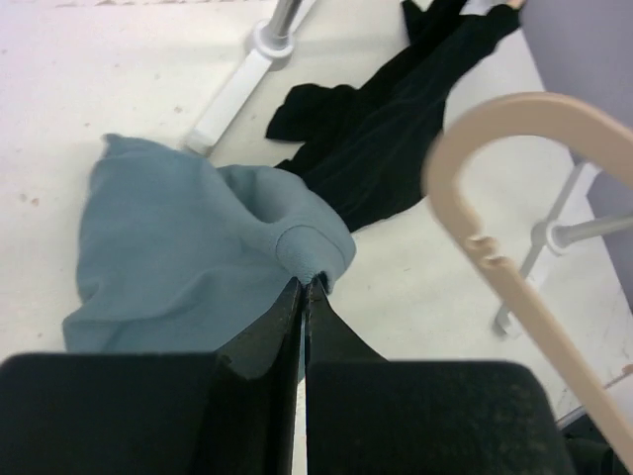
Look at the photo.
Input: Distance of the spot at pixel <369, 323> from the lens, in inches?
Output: 19.1 inches
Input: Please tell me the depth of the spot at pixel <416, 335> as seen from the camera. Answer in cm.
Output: 50.5 centimetres
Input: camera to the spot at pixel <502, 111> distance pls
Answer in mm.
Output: 147 millimetres
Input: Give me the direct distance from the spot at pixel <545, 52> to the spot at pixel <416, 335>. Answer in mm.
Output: 592 millimetres
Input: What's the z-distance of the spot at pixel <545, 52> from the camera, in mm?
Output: 709 millimetres
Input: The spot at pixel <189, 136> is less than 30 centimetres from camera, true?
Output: No
